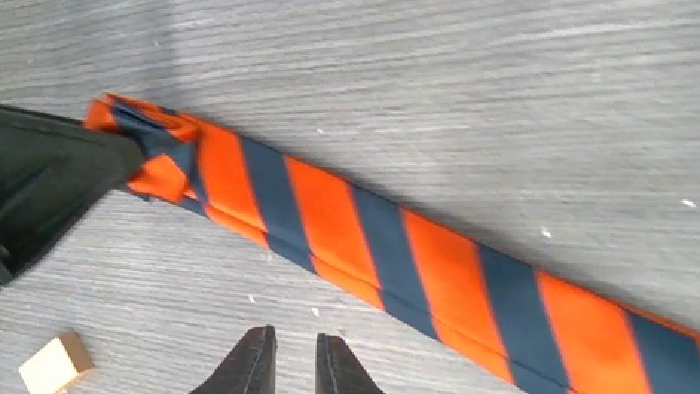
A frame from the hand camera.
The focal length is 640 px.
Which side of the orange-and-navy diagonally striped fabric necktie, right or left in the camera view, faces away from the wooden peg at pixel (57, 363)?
Right.
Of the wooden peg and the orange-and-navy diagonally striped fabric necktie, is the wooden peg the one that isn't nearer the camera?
Yes.
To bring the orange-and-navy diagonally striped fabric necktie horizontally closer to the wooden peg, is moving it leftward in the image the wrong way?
No.
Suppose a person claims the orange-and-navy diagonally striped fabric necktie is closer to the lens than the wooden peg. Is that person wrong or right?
Right.
